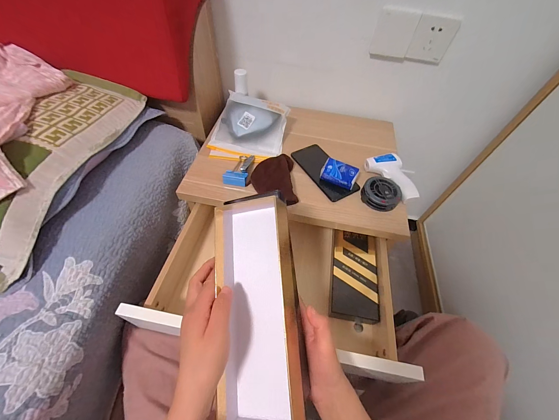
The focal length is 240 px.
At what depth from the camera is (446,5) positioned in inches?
19.55

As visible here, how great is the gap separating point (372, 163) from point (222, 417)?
539 mm

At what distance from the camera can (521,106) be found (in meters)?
0.625

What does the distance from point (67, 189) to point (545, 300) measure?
99.2 centimetres

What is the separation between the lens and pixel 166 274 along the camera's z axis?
472 millimetres

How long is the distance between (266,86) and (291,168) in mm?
311

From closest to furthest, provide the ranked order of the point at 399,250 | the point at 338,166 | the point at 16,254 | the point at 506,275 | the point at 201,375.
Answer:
the point at 201,375
the point at 16,254
the point at 338,166
the point at 506,275
the point at 399,250

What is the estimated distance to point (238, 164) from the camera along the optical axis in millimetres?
582

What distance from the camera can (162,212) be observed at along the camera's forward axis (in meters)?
0.532

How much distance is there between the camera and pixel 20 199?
0.379 metres

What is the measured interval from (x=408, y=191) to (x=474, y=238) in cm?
38.9

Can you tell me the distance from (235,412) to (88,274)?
0.315m

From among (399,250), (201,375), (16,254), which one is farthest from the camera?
(399,250)

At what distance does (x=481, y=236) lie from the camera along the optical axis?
707 mm

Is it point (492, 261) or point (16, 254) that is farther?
point (492, 261)

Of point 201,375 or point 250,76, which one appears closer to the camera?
point 201,375

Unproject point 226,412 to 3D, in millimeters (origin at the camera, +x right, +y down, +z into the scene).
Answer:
(-61, 230, 276)

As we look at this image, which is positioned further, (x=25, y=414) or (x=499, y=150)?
(x=499, y=150)

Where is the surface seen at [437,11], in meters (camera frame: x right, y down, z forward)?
(0.328, -0.414, 0.505)

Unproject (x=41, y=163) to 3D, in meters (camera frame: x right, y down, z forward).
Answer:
(-0.400, -0.078, 0.407)

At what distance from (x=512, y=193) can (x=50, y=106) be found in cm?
104.8

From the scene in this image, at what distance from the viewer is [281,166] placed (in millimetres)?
540

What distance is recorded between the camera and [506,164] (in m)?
0.637
